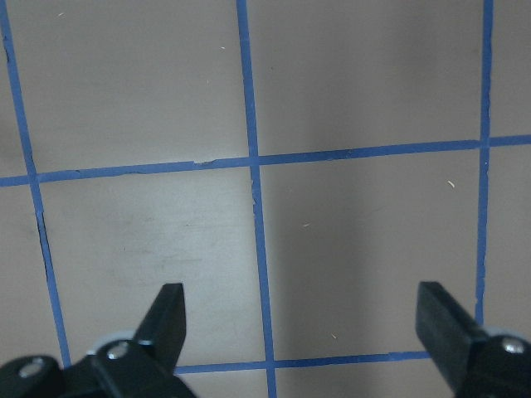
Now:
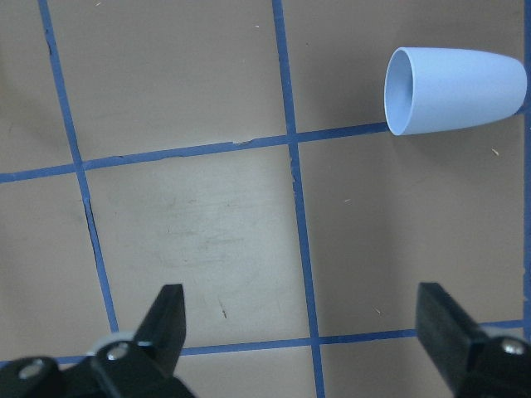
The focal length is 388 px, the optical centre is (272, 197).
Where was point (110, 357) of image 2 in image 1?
on the gripper
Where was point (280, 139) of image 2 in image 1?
[242, 161]
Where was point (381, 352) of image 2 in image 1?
[335, 377]
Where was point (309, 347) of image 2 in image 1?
[263, 370]
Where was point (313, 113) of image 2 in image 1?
[275, 137]
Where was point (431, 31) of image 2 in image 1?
[394, 64]
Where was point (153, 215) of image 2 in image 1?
[109, 232]
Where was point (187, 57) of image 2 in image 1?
[150, 74]
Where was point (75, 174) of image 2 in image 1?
[28, 186]
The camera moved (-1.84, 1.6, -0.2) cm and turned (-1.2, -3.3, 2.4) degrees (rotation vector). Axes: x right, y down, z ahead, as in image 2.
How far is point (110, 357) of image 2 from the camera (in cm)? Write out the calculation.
Same point in image 1: it moves with the camera, so can't triangulate
Depth ≈ 9.6 cm
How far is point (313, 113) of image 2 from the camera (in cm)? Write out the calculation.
Same point in image 1: (275, 137)
Lens distortion: small
Corrected for the turn = (275, 137) rotated by (1.2, 3.3, -2.4) degrees = (295, 128)
Disparity in x = 295 - 313 = -18 px
Pixels from centre = 295 - 272 = 23 px
Depth = (focal length × move right - pixels from centre × move ahead) / disparity = (388 × (-1.84) - 23 × (-0.2)) / (-18) = (-713.92 - (-4.6)) / (-18) = -709.32 / (-18) = 39.4 cm
